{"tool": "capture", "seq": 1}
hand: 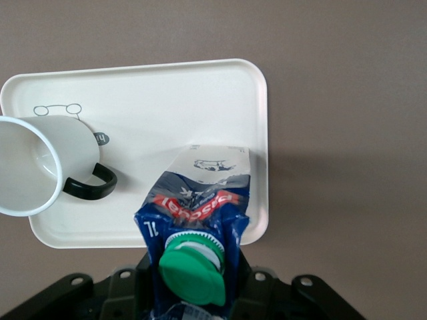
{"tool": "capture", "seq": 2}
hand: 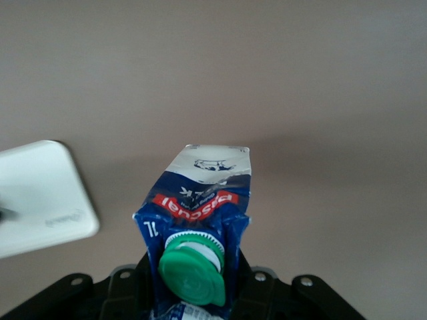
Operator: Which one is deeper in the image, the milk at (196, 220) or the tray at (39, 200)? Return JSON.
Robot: {"estimate": "tray"}
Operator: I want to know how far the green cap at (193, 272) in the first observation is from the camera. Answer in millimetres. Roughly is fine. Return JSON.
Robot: {"estimate_mm": 111}
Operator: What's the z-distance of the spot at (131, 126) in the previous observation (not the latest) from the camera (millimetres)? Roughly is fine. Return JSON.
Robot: {"estimate_mm": 308}
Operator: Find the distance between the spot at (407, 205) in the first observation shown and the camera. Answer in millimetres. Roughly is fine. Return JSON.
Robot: {"estimate_mm": 312}
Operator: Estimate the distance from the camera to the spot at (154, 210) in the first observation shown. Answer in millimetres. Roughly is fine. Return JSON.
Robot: {"estimate_mm": 123}
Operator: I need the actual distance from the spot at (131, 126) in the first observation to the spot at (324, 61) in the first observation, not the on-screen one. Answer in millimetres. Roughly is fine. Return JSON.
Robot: {"estimate_mm": 231}
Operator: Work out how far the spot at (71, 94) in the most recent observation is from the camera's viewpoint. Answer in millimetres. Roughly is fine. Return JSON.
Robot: {"estimate_mm": 493}
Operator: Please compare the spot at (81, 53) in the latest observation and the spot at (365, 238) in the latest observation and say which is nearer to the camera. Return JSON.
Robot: {"estimate": "spot at (81, 53) in the latest observation"}
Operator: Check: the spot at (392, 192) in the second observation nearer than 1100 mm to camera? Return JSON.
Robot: {"estimate": true}
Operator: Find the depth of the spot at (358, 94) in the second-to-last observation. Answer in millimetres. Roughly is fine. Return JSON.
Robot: {"estimate_mm": 287}
